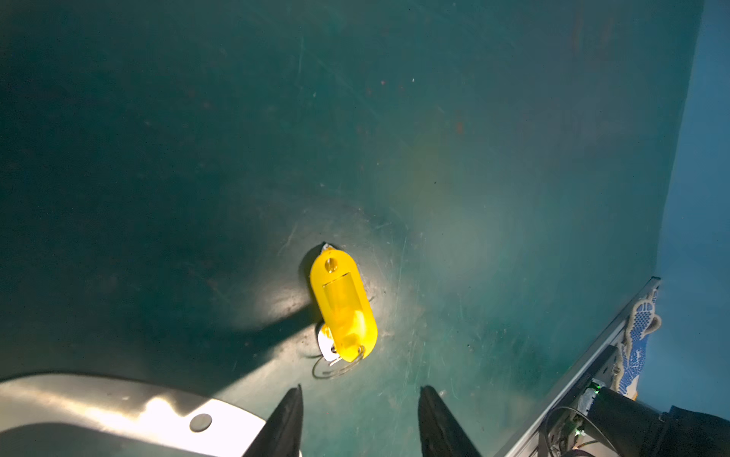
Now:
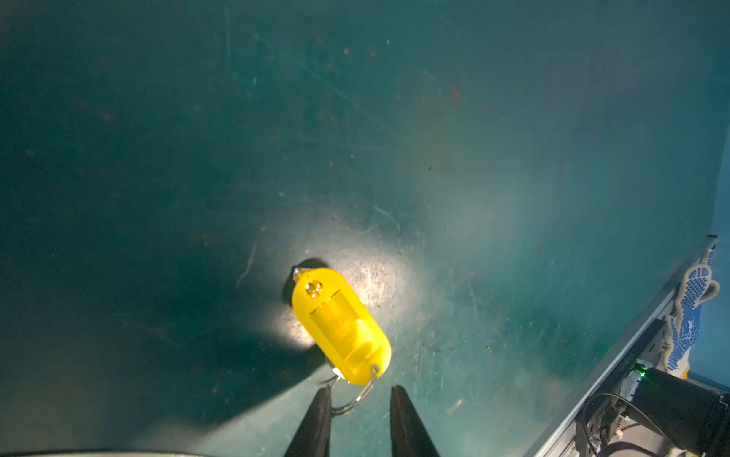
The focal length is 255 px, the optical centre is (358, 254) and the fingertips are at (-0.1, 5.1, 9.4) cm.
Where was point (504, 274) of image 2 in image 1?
[486, 283]
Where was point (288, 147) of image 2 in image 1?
[332, 148]
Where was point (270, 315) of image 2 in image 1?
[296, 284]
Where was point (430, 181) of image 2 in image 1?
[433, 193]
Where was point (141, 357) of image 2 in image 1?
[196, 303]
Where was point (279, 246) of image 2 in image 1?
[314, 227]
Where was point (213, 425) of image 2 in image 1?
[239, 376]
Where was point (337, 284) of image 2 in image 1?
[348, 266]
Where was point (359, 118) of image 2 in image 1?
[385, 134]
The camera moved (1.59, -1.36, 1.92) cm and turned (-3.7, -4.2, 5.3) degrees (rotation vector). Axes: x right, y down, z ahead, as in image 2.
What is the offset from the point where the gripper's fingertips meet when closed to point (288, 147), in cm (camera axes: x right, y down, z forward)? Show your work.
Same point in image 1: (332, 148)
Lens distortion: small
With the camera's turn undone = (332, 148) rotated by (3.7, 4.2, -5.3) degrees = (340, 131)
Parallax in x = 340 - 288 = 52 px
Pixels from centre = 340 - 358 = -18 px
Depth = (focal length * move right - pixels from centre * move ahead) / parallax = (255 * 1.59 - (-18) * 1.92) / 52 = (405.45 - (-34.56)) / 52 = 440.01 / 52 = 8.5 cm
Right of the camera: about -2.3 cm
Down from the camera: about -3.3 cm
Offset = (right, down, depth) - fingertips = (-2.3, -3.3, 8.5) - (-0.1, 5.1, 9.4) = (-2.2, -8.4, -0.9) cm
Between the fingers? no
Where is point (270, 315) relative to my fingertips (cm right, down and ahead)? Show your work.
Same point in image 1: (296, 284)
Lens distortion: small
With the camera's turn undone = (296, 284) rotated by (3.7, 4.2, -5.3) degrees = (318, 272)
Parallax in x = 318 - 270 = 48 px
Pixels from centre = 318 - 358 = -40 px
Depth = (focal length * move right - pixels from centre * move ahead) / parallax = (255 * 1.59 - (-40) * 1.92) / 48 = (405.45 - (-76.8)) / 48 = 482.25 / 48 = 10.0 cm
Right of the camera: about -3.4 cm
Down from the camera: about 2.2 cm
Offset = (right, down, depth) - fingertips = (-3.4, 2.2, 10.0) - (-0.1, 5.1, 9.4) = (-3.3, -2.9, 0.6) cm
Between the fingers? no
